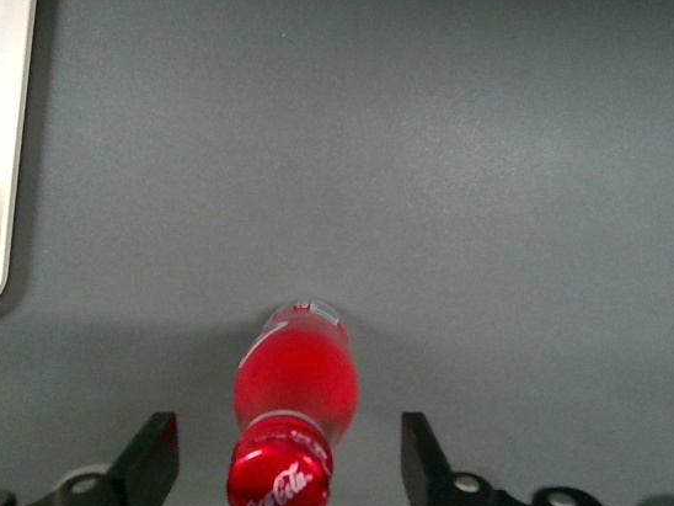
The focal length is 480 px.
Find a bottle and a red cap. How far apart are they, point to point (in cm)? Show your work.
Bottle: at (295, 387), depth ≈ 16.1 cm
Red cap: at (281, 462), depth ≈ 12.3 cm
Difference across the image ≈ 1.0 cm
Depth difference = 16.1 - 12.3 = 3.8 cm
Distance = sqrt(difference across the image^2 + depth difference^2) = sqrt(1.0^2 + 3.8^2) = 3.9 cm
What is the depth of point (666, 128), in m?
0.30
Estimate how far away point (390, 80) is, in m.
0.30
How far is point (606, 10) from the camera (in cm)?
29.5
